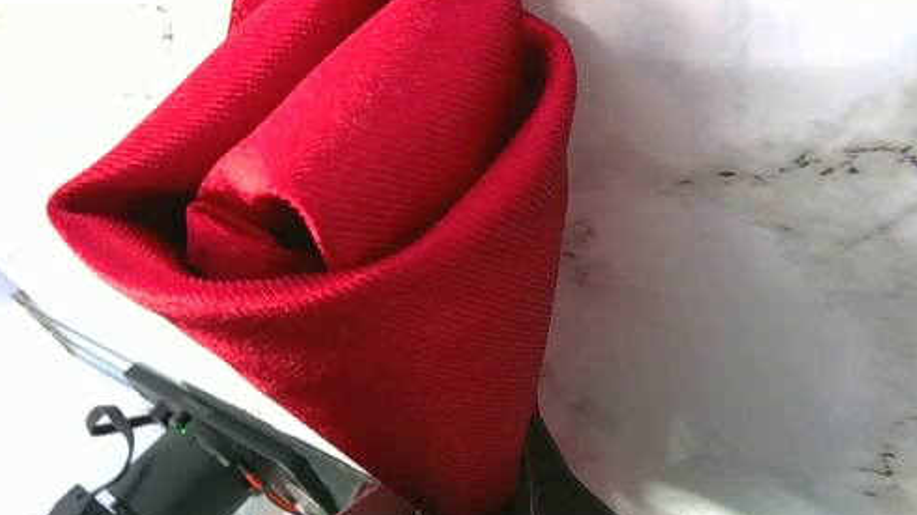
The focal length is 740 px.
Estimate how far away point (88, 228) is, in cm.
6.9
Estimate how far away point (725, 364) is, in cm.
11.0
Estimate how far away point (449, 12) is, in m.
0.072
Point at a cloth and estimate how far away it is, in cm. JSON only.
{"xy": [338, 202], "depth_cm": 6.5}
